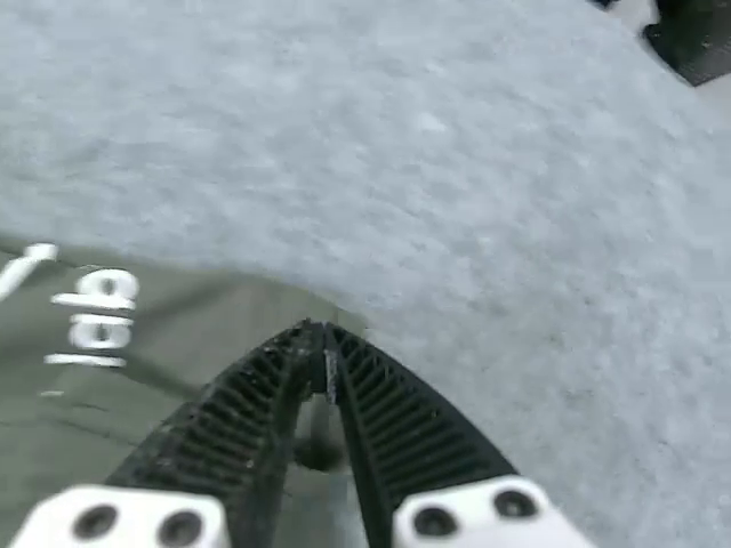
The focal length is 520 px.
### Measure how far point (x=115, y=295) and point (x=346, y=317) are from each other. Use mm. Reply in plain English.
Roughly 84 millimeters in a straight line.

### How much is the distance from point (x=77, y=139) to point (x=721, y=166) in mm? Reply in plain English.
Just about 290 millimeters.

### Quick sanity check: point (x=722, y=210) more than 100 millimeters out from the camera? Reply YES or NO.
YES

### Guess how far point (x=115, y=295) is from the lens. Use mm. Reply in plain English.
176 millimeters.

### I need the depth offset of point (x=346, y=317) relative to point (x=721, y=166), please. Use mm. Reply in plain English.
Looks like -49 millimeters.

